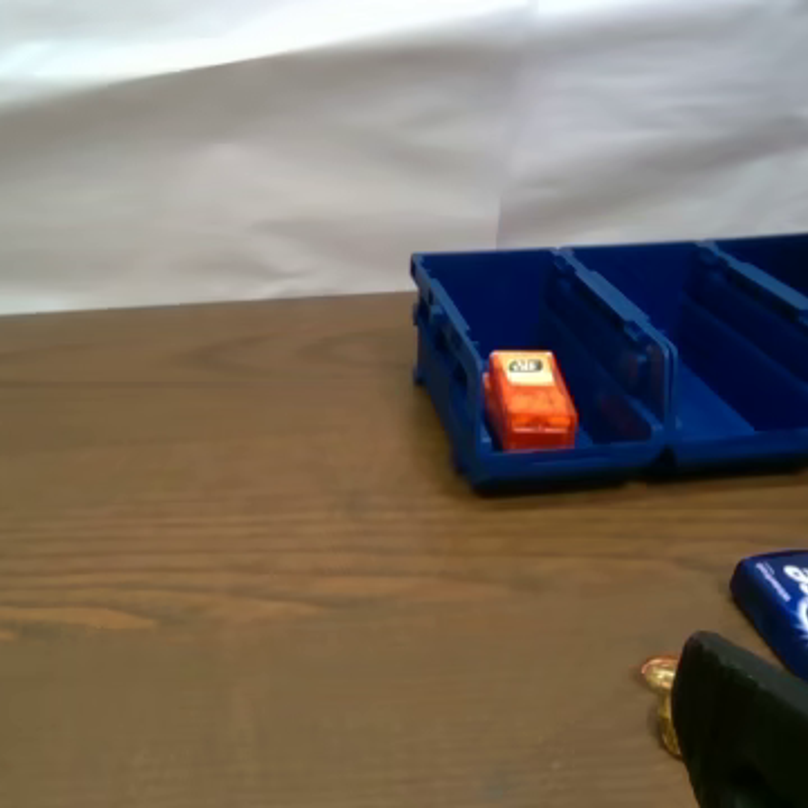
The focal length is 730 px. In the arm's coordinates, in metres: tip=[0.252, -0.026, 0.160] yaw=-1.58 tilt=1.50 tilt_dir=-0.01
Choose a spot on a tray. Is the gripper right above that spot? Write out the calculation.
Tray: pixel (773, 427)
Spot straight below the gripper: below the image
Gap right in the image ≈ 0.247 m
Gap up in the image ≈ 0.301 m
Image right, in the arm's axes = (cos(yaw), sin(yaw)) = (cos(-1.58), sin(-1.58)) = (-0.009, -1.000)
Image up, in the arm's axes = (-sin(yaw), cos(yaw)) = (1.000, -0.009)
Move = gap right * image right + gap up * image up = 0.247 * (-0.009, -1.000) + 0.301 * (1.000, -0.009) = (0.299, -0.250) m
New position = tip + move = (0.252, -0.026) + (0.299, -0.250) = (0.551, -0.276) m
Distance to move = sqrt(0.299^2 + (-0.250)^2) = 0.390 m
Lined up (within 0.02 m)? 0.390 >= 0.02, so no
